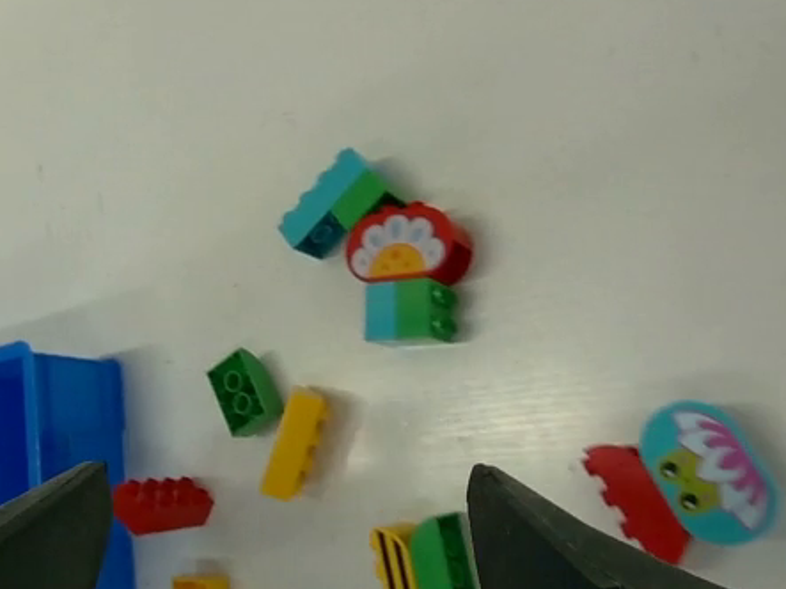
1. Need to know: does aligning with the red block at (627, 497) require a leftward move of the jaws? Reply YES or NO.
NO
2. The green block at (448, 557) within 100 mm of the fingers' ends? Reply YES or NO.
NO
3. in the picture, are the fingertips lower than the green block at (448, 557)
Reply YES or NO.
NO
